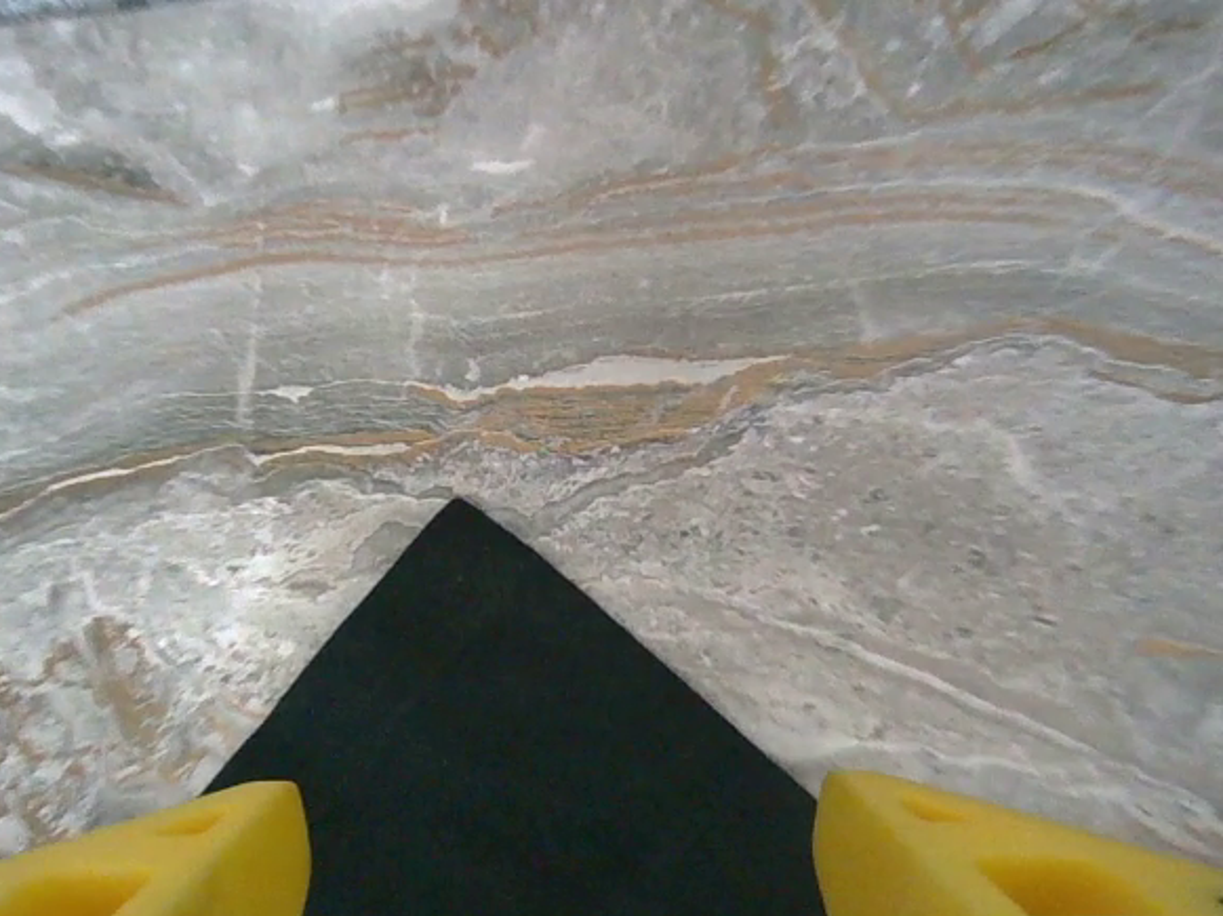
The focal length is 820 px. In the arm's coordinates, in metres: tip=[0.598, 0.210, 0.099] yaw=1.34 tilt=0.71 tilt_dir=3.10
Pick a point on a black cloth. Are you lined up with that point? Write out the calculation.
Black cloth: at (546, 830)
Spot straight below the gripper: (612, 777)
Gap right in the picture ≈ -0.012 m
Gap up in the picture ≈ -0.009 m
Picture right, in the arm's axes = (cos(yaw), sin(yaw)) = (cos(1.34), sin(1.34)) = (0.229, 0.973)
Picture up, in the arm's axes = (-sin(yaw), cos(yaw)) = (-0.973, 0.229)
Move = gap right × picture right + gap up × picture up = -0.012 × (0.229, 0.973) + (-0.009) × (-0.973, 0.229) = (0.006, -0.014) m
Goal = tip + move = (0.598, 0.210) + (0.006, -0.014) = (0.604, 0.196) m
Distance to move = √(0.006² + (-0.014)²) = 0.015 m
Lined up (within 0.02 m)? 0.015 < 0.02, so yes
